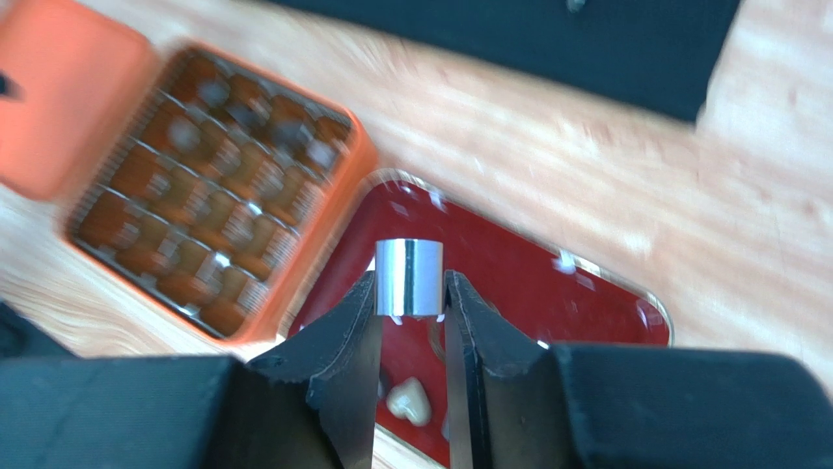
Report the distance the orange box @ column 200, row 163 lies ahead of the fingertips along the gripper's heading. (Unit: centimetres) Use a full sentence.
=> Along where the gripper points, the separation between its tips and the orange box @ column 200, row 163 is 17.5 centimeters.
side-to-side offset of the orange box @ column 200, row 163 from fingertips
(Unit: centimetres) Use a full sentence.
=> I need to move sideways to line up with the orange box @ column 200, row 163, and the move is 17.0 centimeters to the left.
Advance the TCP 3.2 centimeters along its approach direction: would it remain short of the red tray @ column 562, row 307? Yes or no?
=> Yes.
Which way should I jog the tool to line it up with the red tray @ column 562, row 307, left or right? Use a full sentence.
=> From the hand's current position, the red tray @ column 562, row 307 is to the right.
